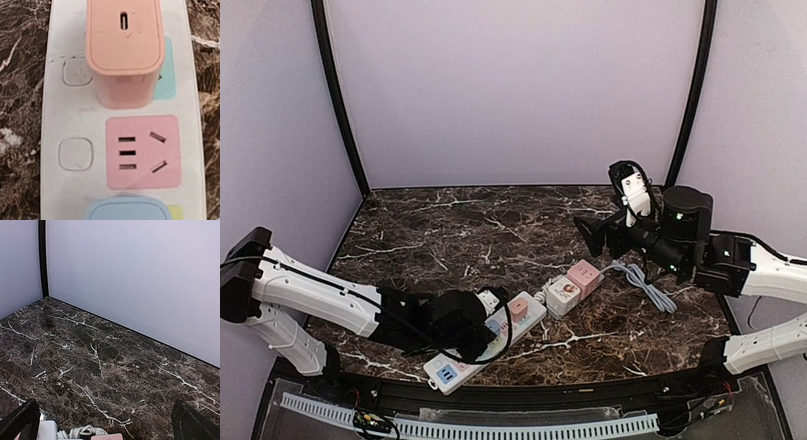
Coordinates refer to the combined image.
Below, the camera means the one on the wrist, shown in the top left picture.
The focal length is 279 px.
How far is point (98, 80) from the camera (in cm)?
9.9
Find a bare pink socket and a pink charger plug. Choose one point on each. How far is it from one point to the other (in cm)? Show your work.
Bare pink socket: at (143, 152), depth: about 11.8 cm
Pink charger plug: at (124, 36), depth: about 9.6 cm
Difference in the image plane: about 4.5 cm
Depth difference = 11.8 - 9.6 = 2.2 cm
Straight-line distance = sqrt(difference in the image plane^2 + depth difference^2) = sqrt(4.5^2 + 2.2^2) = 5.0 cm
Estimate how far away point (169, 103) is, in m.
0.123
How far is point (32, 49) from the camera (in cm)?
17.7
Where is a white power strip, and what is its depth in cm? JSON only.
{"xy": [59, 125], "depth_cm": 12.3}
